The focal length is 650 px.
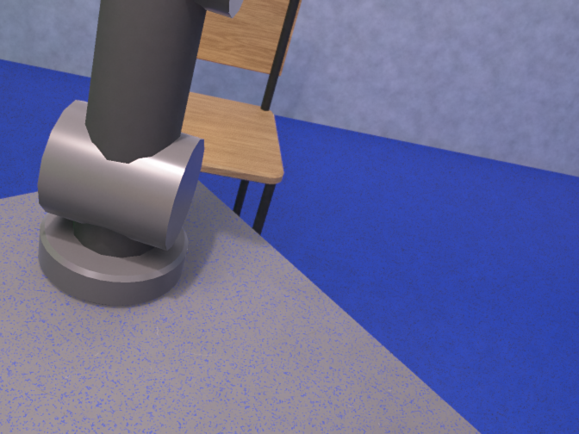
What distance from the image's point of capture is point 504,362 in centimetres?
206.2

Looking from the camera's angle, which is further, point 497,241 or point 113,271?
point 497,241

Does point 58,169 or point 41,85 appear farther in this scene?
point 41,85

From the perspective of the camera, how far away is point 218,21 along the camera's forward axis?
72.57 inches

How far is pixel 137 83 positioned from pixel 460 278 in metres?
2.057

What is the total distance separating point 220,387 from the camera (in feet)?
1.748

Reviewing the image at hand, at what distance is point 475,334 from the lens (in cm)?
213.6

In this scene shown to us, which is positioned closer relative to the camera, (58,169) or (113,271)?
(58,169)

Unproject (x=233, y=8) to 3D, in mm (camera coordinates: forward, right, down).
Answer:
(489, -42, -157)

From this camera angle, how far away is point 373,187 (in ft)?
9.118

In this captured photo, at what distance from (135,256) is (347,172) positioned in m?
2.287

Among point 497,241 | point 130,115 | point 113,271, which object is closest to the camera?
point 130,115

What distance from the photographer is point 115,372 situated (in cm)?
51.5

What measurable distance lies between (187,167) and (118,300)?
136 millimetres

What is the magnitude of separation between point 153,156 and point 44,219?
0.467ft

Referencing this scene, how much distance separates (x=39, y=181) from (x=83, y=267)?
0.082 m

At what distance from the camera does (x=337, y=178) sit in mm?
2756

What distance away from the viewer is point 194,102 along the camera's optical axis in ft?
6.302

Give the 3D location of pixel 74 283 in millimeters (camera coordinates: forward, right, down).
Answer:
(558, -185, 58)

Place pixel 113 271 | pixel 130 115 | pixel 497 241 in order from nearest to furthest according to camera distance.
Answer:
1. pixel 130 115
2. pixel 113 271
3. pixel 497 241

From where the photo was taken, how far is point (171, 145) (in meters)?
0.536

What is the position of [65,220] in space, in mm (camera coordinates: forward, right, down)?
(597, -206, 4)

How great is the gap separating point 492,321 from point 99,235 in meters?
1.891
